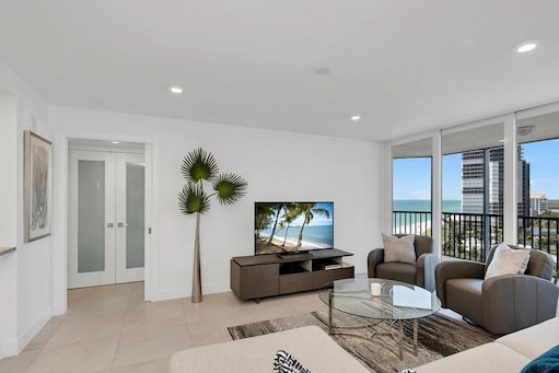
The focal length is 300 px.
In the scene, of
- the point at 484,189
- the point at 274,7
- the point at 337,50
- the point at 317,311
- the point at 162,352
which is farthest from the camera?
the point at 484,189

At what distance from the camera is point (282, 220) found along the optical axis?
4217 millimetres

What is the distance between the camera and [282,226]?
166 inches

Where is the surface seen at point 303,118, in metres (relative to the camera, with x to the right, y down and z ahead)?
(0.32, -0.87, 3.91)

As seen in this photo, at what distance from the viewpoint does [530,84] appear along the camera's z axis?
104 inches

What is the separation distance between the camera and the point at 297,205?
4.32m

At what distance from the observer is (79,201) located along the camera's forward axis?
4453 mm

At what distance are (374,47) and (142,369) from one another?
115 inches

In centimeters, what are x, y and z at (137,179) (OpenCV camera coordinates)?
(-218, -9, 474)

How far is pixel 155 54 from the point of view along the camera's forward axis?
2.26 m

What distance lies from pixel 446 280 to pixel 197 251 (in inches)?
116

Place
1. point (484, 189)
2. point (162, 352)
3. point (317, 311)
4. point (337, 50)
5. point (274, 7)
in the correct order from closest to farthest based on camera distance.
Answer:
point (274, 7)
point (337, 50)
point (162, 352)
point (317, 311)
point (484, 189)

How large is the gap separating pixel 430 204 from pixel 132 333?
14.3 ft

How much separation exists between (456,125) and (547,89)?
4.52 ft

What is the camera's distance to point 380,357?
2.33 metres

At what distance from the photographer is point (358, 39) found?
6.49 ft

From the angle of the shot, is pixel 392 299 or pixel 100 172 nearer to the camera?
pixel 392 299

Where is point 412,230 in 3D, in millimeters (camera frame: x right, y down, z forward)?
(2472, 815, 5383)

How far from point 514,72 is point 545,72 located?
250 mm

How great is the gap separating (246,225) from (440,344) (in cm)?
278

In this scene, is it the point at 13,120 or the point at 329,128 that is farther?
the point at 329,128

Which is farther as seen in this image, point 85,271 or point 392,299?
point 85,271

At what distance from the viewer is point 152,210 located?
392cm
